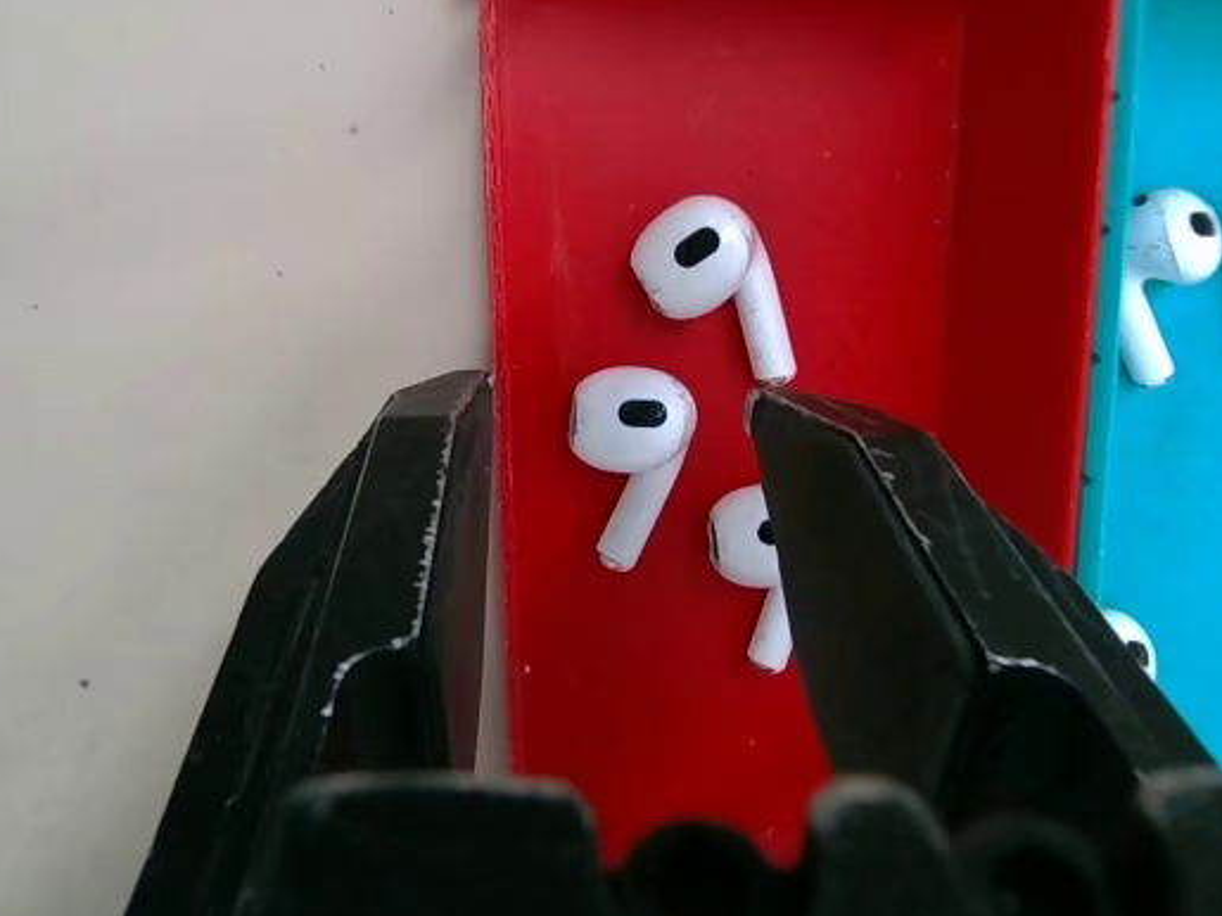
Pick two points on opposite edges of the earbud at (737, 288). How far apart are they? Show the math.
True size: about 1.6 cm
Opposite edges: (677, 319), (772, 271)
Size in pixels = sqrt((772 - 677)^2 + (319 - 271)^2) = 106 px
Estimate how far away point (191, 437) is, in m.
0.132
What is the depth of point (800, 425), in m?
0.097
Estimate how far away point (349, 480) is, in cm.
7.5
